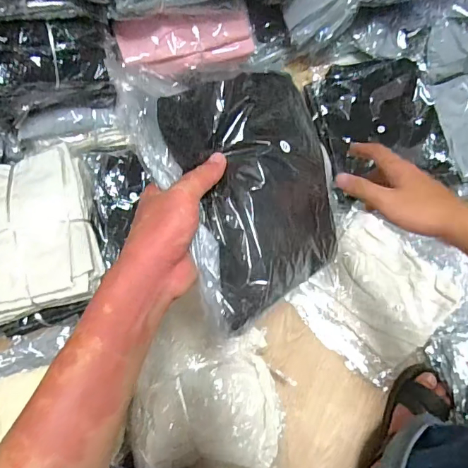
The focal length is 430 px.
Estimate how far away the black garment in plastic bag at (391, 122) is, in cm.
80.4
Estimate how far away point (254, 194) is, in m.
0.397
